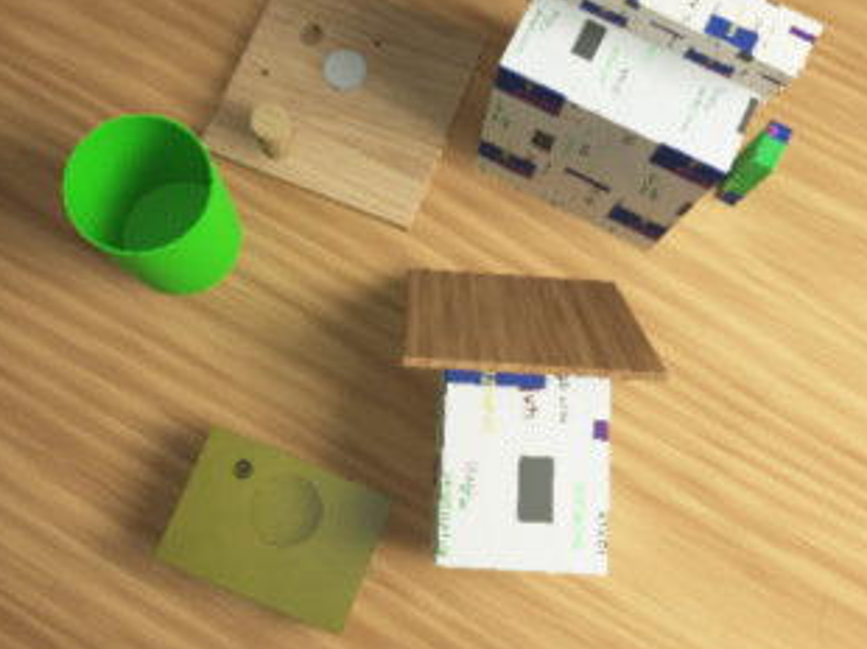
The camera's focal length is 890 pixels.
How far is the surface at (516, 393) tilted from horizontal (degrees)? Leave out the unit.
0
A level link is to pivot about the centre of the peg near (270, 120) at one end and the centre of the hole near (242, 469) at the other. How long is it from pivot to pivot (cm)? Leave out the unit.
20.2
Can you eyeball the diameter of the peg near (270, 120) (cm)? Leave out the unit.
2.3
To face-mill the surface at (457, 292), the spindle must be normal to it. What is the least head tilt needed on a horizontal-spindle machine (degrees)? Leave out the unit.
34
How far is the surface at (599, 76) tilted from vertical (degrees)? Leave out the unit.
90
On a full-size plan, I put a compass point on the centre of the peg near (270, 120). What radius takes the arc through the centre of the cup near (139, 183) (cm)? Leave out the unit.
8.3
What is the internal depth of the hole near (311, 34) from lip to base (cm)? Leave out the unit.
0.8
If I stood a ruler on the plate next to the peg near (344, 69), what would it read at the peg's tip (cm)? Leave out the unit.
0.6
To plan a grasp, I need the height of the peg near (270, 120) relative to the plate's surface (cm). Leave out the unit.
3.4
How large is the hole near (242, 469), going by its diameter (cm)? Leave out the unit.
1.1
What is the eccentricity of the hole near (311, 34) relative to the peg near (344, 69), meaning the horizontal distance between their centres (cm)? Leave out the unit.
3.5
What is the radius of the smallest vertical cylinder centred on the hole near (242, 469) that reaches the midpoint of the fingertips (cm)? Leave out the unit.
9.8
